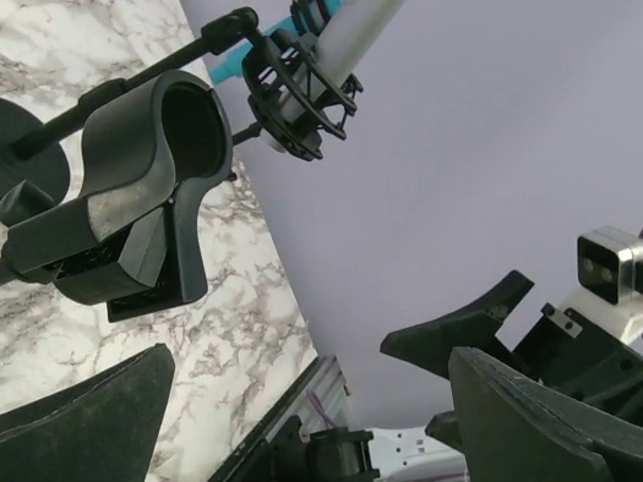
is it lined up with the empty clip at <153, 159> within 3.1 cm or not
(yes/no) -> No.
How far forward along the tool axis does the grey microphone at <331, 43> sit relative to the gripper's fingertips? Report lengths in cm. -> 26.9
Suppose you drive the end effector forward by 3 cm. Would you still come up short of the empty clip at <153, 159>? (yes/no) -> Yes.
